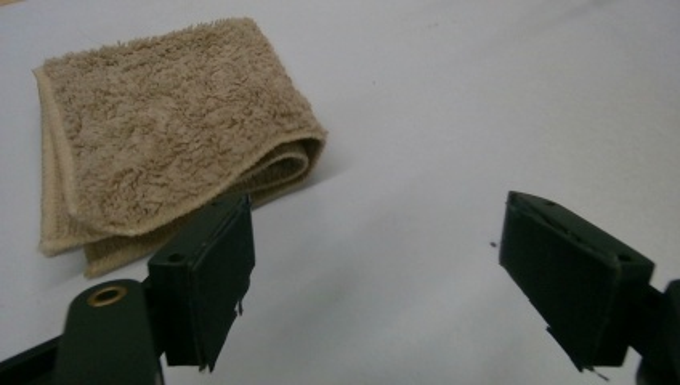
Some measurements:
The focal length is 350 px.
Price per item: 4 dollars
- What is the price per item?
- 4 dollars
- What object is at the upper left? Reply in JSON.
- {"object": "folded towel"}
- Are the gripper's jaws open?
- Yes, the two jaws are apart.
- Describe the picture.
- A folded tan towel lies on a white surface, with the two dark fingers of a gripper in the foreground.
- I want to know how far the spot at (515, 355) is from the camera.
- Roughly 140 millimetres.
